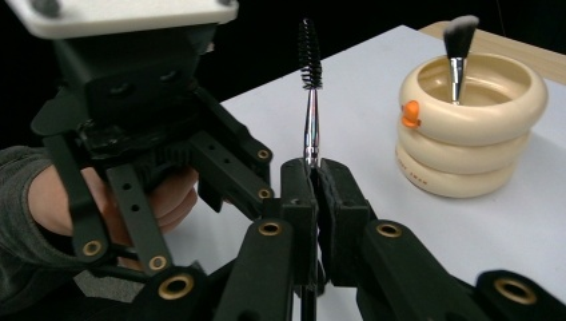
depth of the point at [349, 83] 43.6 centimeters
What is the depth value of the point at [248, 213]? 14.6 centimeters
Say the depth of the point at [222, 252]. 28.6 centimeters
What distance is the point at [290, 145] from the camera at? 36.8 centimeters
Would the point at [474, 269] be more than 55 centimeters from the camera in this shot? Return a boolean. false
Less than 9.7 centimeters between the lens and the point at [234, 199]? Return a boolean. false
